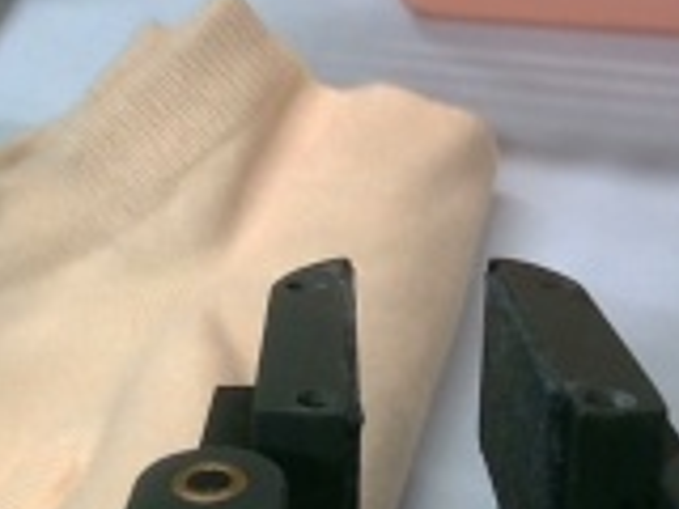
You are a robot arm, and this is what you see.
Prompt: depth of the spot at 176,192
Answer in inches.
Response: 5.8 inches.

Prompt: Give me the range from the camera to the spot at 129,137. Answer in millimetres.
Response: 146 millimetres.

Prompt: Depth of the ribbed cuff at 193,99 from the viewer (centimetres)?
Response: 14.5 centimetres.

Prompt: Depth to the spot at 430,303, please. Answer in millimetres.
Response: 128 millimetres.

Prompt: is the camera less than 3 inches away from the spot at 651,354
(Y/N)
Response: N.

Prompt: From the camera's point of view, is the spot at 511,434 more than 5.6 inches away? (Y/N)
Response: N.

